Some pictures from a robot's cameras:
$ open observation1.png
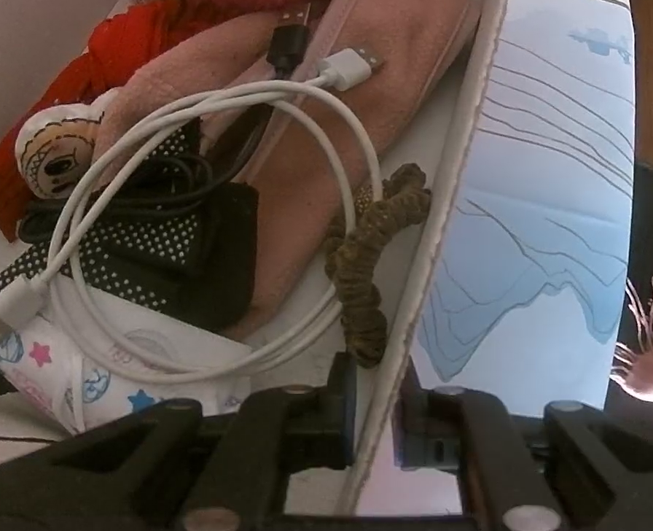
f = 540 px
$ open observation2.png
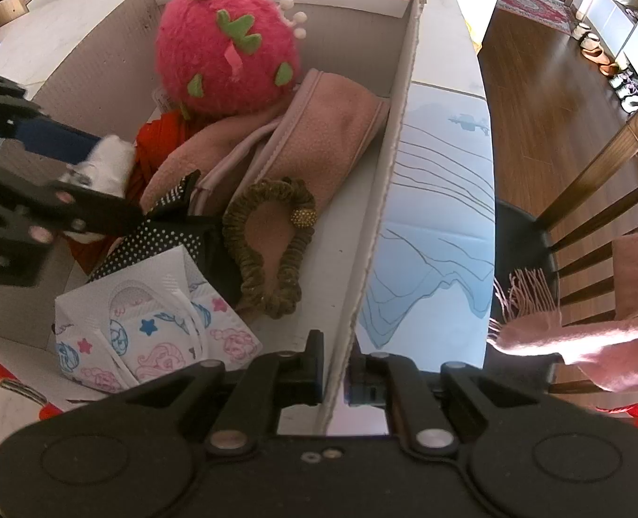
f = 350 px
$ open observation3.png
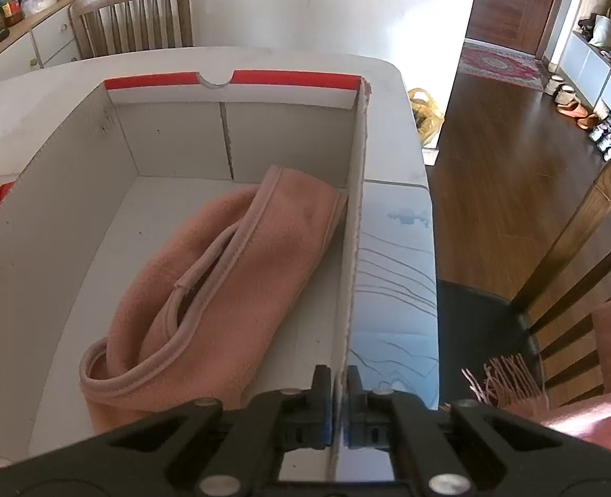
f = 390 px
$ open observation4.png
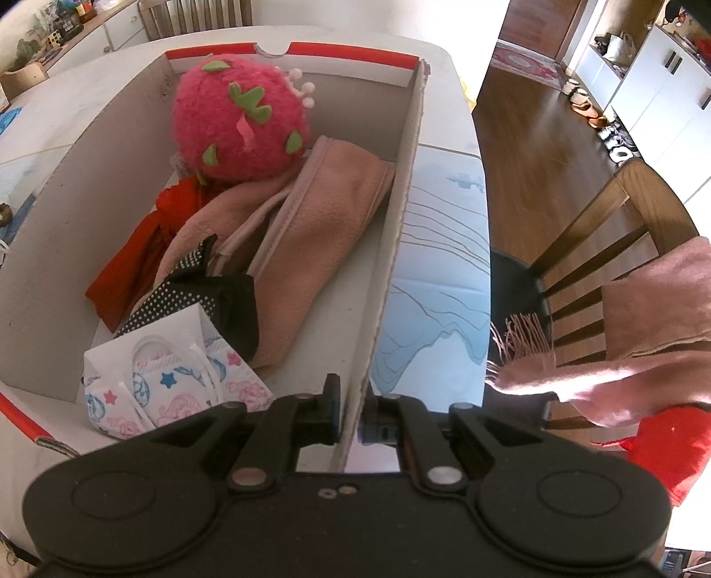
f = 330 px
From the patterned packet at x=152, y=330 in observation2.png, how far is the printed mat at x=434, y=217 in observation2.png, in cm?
18.7
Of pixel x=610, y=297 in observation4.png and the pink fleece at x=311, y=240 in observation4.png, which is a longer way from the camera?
pixel x=610, y=297 in observation4.png
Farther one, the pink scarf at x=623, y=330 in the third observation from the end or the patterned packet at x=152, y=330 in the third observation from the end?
pink scarf
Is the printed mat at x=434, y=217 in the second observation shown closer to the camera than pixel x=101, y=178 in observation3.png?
yes
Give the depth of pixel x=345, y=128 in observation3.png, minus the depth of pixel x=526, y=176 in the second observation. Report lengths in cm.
-87.7
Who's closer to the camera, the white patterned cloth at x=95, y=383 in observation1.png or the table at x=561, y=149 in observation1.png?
white patterned cloth
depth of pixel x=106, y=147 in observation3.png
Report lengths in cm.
30.9
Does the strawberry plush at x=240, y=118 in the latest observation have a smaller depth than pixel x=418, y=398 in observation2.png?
no
